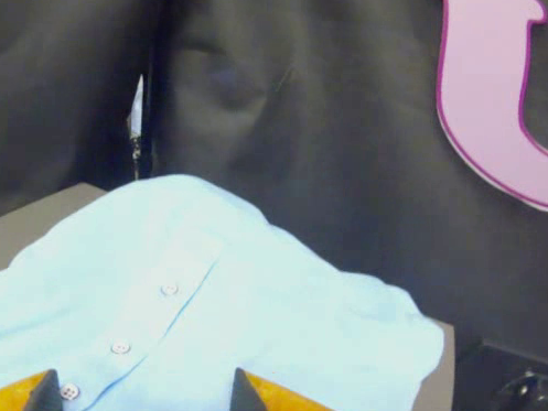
What depth would a depth sensor at the camera report for the spot at pixel (240, 53), in m? Answer in JSON.
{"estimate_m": 0.389}
What's the additional depth of the spot at pixel (351, 226) compared with the spot at pixel (45, 393), in m? Answer in JSON.
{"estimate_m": 0.363}
Estimate, in the real 3D scene, the distance from the spot at pixel (238, 67) to the spot at pixel (240, 53). Answer in m. Answer in JSON.
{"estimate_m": 0.020}
camera to the spot at pixel (58, 44) longer than camera to the spot at pixel (357, 3)? Answer in JSON.
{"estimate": false}
